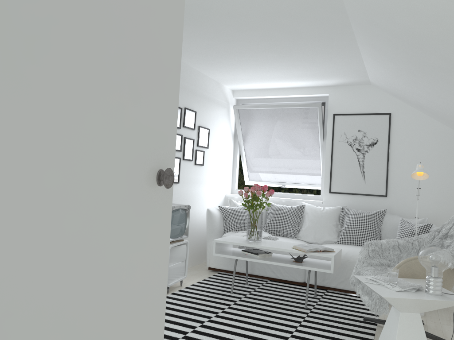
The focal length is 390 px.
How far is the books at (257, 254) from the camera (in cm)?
403.8
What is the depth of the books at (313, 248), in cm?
374.5
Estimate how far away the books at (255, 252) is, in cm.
404.1
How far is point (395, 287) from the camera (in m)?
2.538
